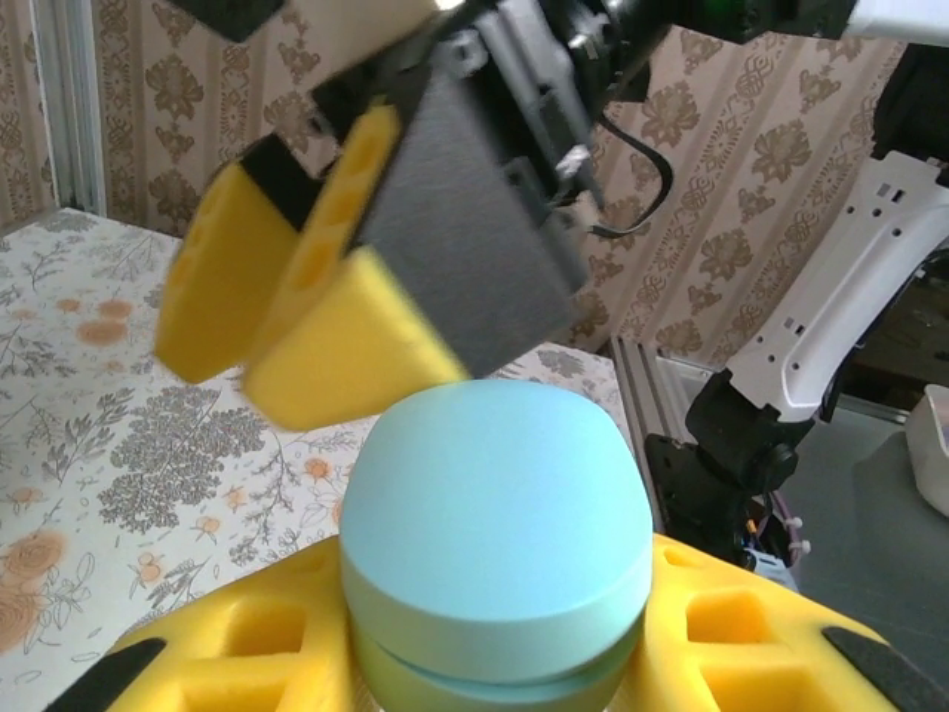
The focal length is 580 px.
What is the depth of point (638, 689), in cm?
6.3
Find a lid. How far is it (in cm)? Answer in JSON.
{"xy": [496, 530], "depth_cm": 6.4}
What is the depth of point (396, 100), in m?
0.108
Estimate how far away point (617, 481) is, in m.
0.073
